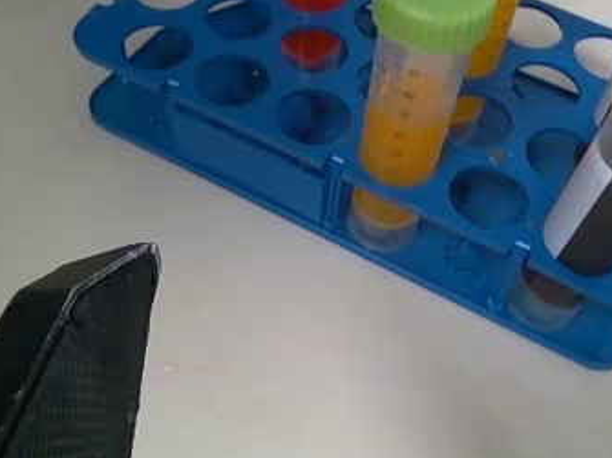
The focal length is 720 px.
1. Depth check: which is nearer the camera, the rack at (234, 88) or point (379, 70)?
point (379, 70)
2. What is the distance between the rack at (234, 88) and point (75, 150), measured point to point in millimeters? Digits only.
76
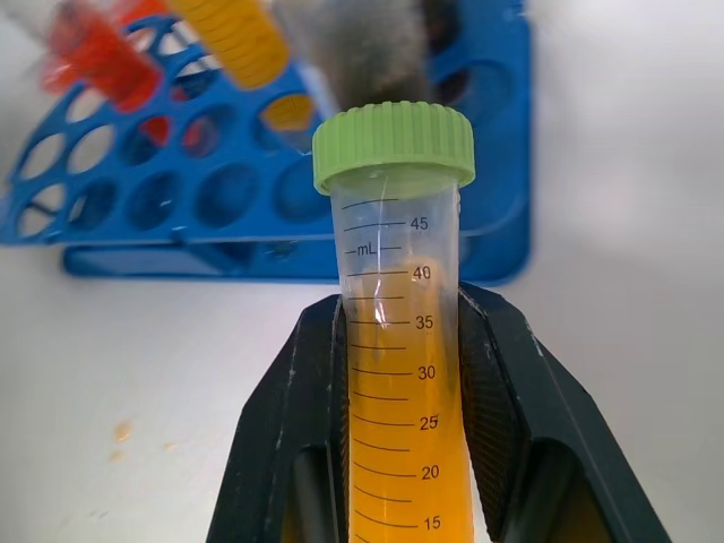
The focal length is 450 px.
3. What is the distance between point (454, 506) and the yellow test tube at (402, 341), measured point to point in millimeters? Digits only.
36
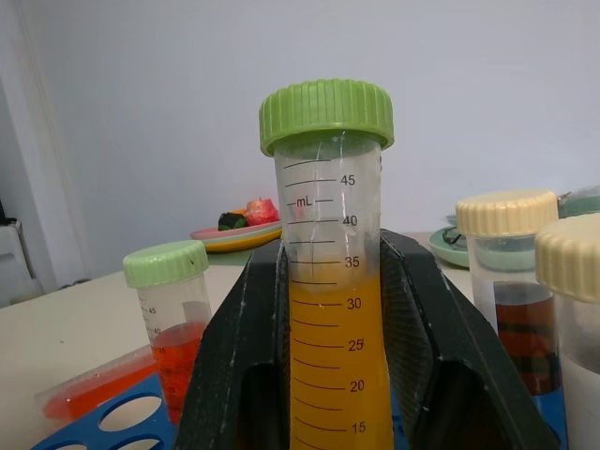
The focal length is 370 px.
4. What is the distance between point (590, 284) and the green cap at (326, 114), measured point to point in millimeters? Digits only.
73
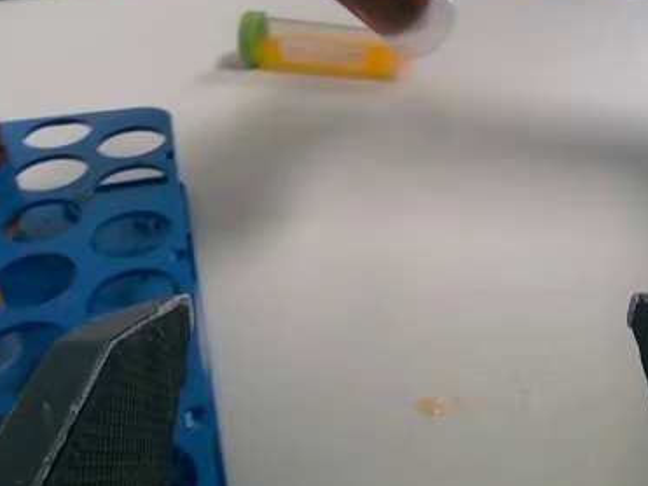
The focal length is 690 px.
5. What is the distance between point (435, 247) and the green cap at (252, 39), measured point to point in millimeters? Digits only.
223
